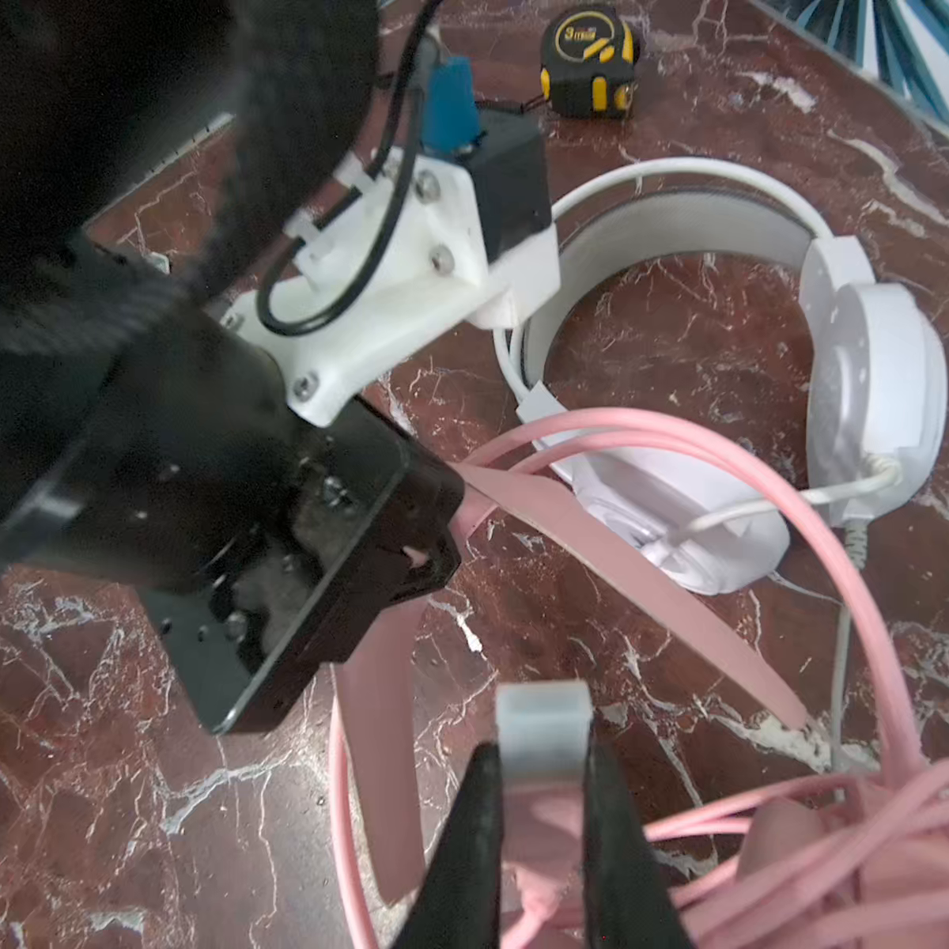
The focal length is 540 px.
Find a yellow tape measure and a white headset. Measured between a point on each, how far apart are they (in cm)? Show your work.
Yellow tape measure: at (590, 62), depth ≈ 34.1 cm
White headset: at (869, 370), depth ≈ 19.7 cm
Difference across the image ≈ 22.6 cm
Depth difference = 34.1 − 19.7 = 14.4 cm
Distance = √(difference across the image² + depth difference²) = √(22.6² + 14.4²) = 26.8 cm
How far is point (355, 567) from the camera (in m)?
0.107
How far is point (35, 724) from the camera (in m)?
0.303
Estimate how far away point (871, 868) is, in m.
0.104
